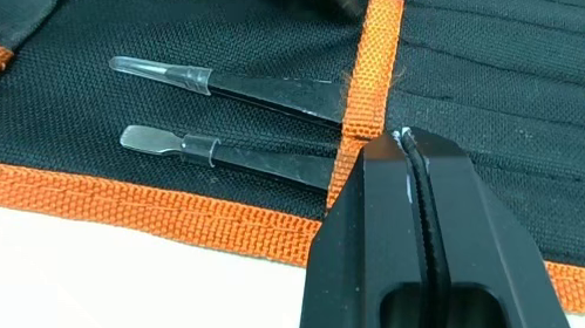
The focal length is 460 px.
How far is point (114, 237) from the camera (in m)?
0.091
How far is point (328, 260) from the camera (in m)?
0.062
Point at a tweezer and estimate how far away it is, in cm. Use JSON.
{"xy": [308, 171], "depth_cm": 10.1}
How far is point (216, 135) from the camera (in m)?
0.099
